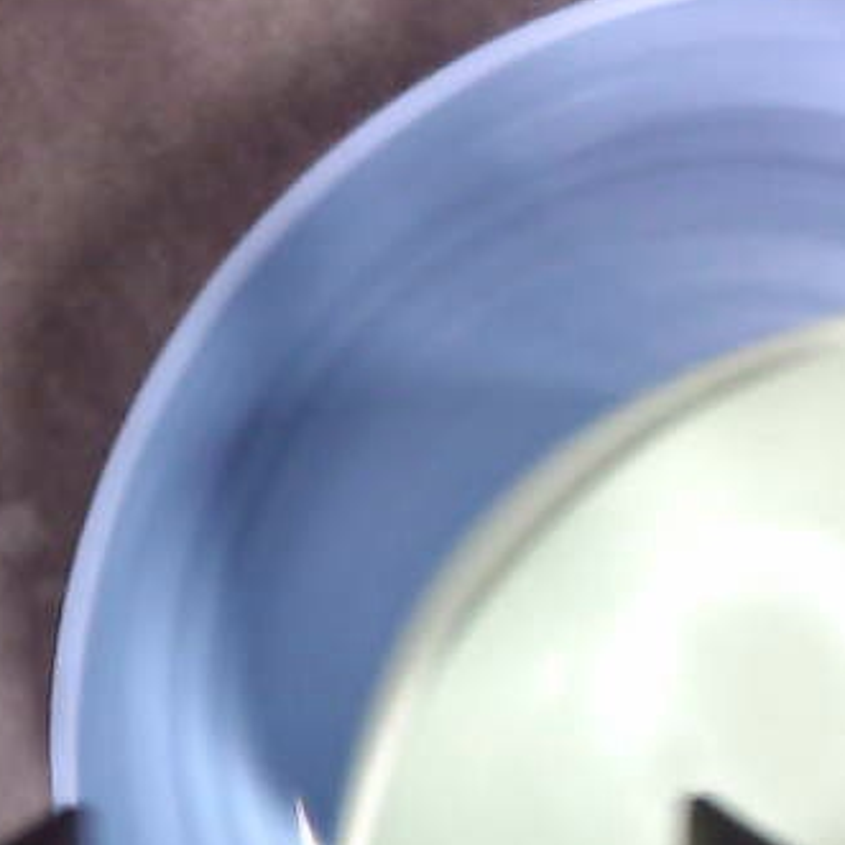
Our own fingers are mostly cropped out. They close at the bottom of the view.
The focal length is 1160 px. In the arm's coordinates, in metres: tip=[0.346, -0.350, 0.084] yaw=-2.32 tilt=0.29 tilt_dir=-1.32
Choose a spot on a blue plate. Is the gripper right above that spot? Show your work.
Blue plate: pixel (690, 167)
Where the gripper would land: (345, 714)
Error right in the image ≈ 0.050 m
Error up in the image ≈ 0.077 m
Image right, in the arm's axes = (cos(yaw), sin(yaw)) = (cos(-2.32), sin(-2.32)) = (-0.681, -0.732)
Image up, in the arm's axes = (-sin(yaw), cos(yaw)) = (0.732, -0.681)
Move = error right × image right + error up × image up = 0.050 × (-0.681, -0.732) + 0.077 × (0.732, -0.681) = (0.022, -0.089) m
Goal = tip + move = (0.346, -0.350) + (0.022, -0.089) = (0.368, -0.439) m
Length of the move = √(0.022² + (-0.089)²) = 0.092 m
Lined up (within 0.02 m)? 0.092 ≥ 0.02, so no
